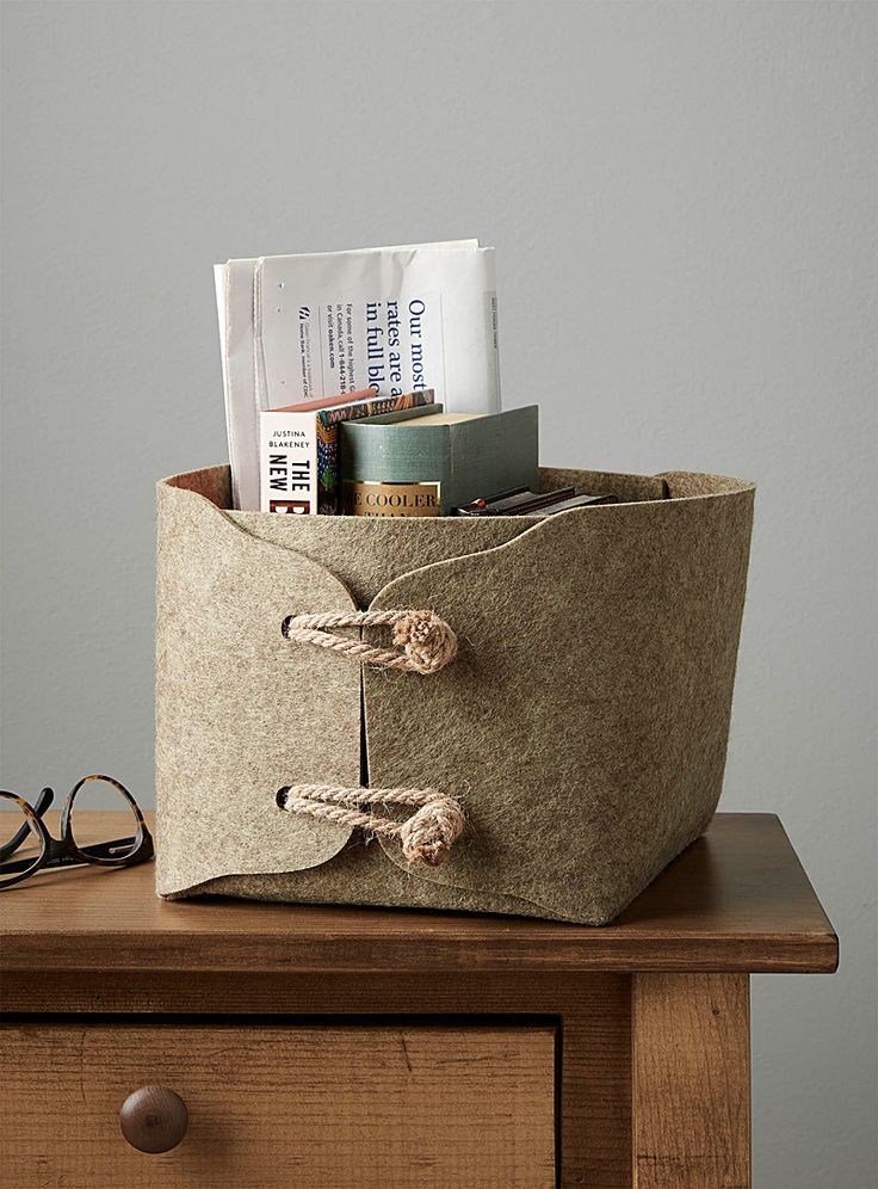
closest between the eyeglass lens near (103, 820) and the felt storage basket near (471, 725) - the felt storage basket
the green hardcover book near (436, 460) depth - 1.28m
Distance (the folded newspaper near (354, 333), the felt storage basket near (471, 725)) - 0.28m
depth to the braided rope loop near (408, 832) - 1.22m
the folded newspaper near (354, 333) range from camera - 1.37m
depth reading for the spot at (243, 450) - 1.35m
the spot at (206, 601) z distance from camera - 1.26m
